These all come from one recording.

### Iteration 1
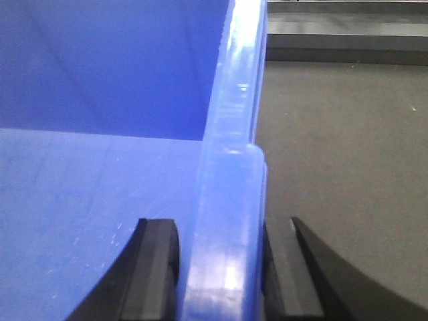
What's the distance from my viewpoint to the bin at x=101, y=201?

Roughly 29.5 centimeters.

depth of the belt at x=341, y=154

Roughly 67.1 centimeters.

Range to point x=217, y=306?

Roughly 8.8 centimeters.

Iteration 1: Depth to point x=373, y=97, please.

Roughly 79.6 centimeters.

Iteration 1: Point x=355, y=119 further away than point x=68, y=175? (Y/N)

Y.


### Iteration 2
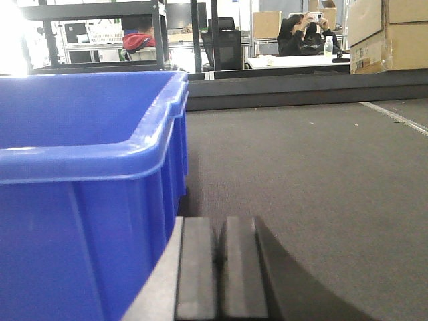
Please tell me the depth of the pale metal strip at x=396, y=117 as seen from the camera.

Roughly 80.4 centimeters.

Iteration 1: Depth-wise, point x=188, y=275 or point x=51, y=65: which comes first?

Point x=188, y=275.

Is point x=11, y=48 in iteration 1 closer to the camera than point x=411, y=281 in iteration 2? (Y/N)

Y.

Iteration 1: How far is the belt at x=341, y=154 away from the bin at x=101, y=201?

Roughly 51.8 centimeters.

